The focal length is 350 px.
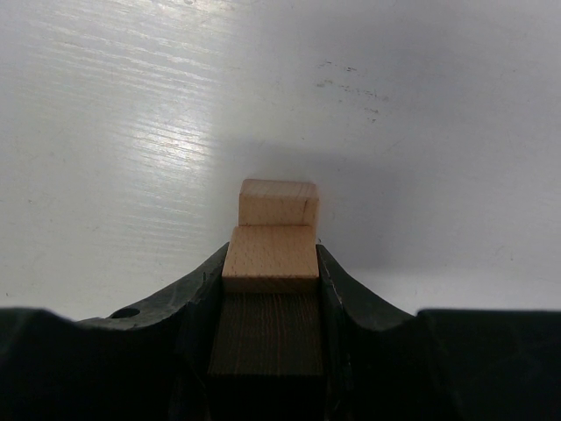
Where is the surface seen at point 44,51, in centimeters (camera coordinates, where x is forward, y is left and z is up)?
(11.4, 8.1, 5.2)

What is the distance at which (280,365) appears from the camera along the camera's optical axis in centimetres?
8.6

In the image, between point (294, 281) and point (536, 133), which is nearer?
point (294, 281)

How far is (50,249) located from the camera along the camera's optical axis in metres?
0.150

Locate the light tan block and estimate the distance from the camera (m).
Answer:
(272, 257), 0.116 m

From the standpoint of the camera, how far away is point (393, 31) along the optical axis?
115mm

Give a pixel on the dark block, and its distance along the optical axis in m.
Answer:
[267, 338], 0.094 m

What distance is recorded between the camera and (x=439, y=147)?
0.135 metres

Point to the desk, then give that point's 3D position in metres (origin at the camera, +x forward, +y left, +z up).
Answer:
(131, 105), at (0.123, 0.056, 0.037)

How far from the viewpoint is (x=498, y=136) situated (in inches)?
5.24

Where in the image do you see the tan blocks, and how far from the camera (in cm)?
(279, 202), 12.9 cm

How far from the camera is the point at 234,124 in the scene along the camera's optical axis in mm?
127

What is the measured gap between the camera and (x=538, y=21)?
0.115 metres

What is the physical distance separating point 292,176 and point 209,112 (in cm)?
4.0

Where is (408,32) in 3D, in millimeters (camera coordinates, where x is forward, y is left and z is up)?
(115, -41, 59)

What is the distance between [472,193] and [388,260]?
4.6 centimetres

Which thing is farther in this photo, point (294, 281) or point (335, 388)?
point (294, 281)

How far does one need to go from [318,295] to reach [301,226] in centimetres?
3.1

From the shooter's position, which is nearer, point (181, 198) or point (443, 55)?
point (443, 55)

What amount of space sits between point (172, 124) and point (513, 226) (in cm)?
15.1

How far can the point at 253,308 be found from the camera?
10.4cm
